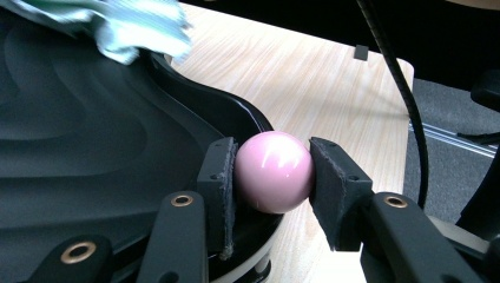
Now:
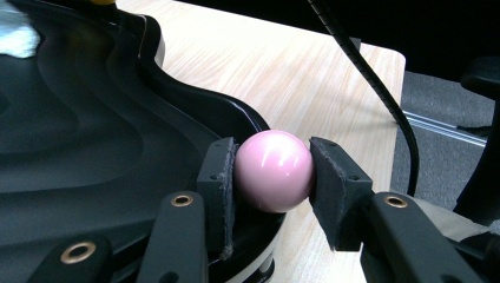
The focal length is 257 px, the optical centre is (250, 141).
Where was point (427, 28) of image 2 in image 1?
[430, 35]
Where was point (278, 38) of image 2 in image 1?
[285, 43]
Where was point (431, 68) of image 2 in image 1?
[432, 75]
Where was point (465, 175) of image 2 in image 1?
[464, 182]
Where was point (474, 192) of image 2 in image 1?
[480, 205]
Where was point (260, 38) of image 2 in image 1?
[266, 42]
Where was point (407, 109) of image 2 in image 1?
hidden
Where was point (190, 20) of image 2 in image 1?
[195, 22]
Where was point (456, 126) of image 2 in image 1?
[456, 133]
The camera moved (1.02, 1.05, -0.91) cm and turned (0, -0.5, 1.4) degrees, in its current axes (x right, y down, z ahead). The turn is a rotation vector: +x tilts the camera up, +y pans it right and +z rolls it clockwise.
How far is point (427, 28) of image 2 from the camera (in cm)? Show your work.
Same point in image 1: (430, 35)
Lens distortion: small
With the camera's turn undone = (430, 35) rotated by (0, 0.5, -1.4) degrees = (431, 30)
Disparity in x = 431 - 427 = 4 px, too small to triangulate
Depth by eye ≈ 114.9 cm
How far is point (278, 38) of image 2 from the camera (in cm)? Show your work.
Same point in image 1: (285, 43)
Lens distortion: small
With the camera's turn undone = (285, 43) rotated by (0, 0.5, -1.4) degrees = (285, 42)
Disparity in x = 285 - 278 = 7 px, too small to triangulate
Depth by eye ≈ 44.6 cm
